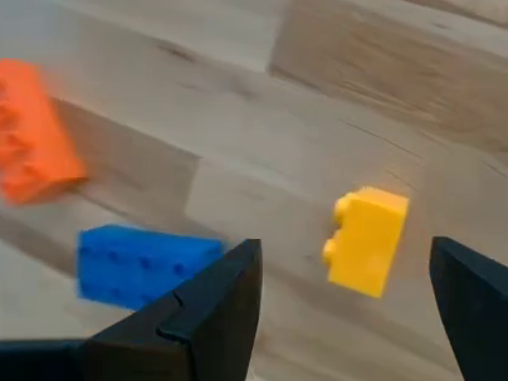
To swap the tiny yellow block seen at (366,240) and the blue block seen at (141,265), which way should someone at the camera slide the tiny yellow block seen at (366,240), left or right?

left

If this photo were mirrored left-to-right, would the tiny yellow block seen at (366,240) then appear to the right of the red-orange block seen at (22,127)?

no

Someone facing the camera is told to glance toward the red-orange block seen at (22,127). With 12 o'clock straight ahead, should they glance nearer 9 o'clock or 3 o'clock?

3 o'clock

With a dark bar growing down from the image's top, would the tiny yellow block seen at (366,240) stay uncovered longer than the red-orange block seen at (22,127)?

yes

